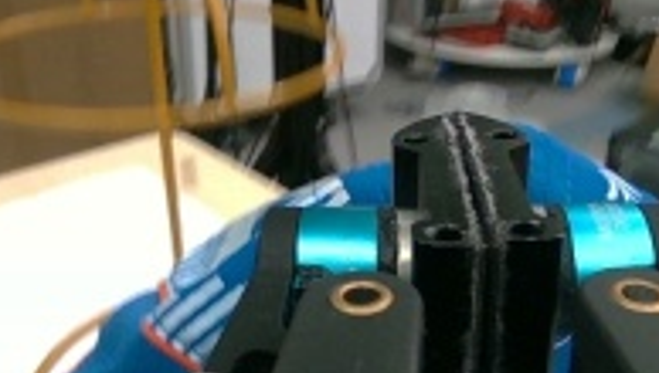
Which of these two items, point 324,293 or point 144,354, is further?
point 144,354

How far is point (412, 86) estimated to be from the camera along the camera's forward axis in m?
2.881

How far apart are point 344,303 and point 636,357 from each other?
0.087 feet

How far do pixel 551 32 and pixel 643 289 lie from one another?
2968 millimetres

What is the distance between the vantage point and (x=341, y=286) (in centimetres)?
7.4

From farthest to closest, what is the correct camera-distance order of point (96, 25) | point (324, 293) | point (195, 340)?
point (96, 25)
point (195, 340)
point (324, 293)

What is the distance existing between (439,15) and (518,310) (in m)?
3.050

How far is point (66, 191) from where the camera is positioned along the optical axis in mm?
593

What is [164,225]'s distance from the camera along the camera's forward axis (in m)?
0.545

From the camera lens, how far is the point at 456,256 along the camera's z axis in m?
0.087

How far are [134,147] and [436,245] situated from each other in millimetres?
656

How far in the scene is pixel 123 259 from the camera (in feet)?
1.654

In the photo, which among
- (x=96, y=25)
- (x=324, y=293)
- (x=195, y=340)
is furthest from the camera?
(x=96, y=25)

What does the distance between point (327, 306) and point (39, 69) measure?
6.694 ft

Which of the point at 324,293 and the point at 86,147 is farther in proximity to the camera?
the point at 86,147

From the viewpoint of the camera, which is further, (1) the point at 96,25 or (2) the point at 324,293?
(1) the point at 96,25

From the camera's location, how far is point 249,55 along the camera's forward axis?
2121 millimetres

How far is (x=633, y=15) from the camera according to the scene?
10.227 ft

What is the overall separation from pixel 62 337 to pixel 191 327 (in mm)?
294

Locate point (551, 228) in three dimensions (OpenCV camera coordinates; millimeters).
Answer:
(27, 5, 88)

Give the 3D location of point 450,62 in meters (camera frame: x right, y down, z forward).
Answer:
(0.510, -0.521, 3.056)

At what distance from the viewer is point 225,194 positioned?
60.5 centimetres

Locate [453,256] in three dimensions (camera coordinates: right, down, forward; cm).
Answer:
(1.5, 0.8, 8.7)
